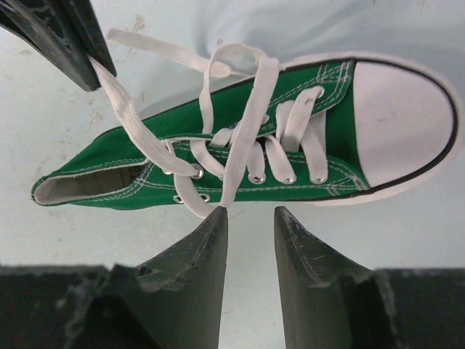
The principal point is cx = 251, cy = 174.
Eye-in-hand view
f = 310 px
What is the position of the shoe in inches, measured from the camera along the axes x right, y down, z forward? (1.8, -1.0, 6.7)
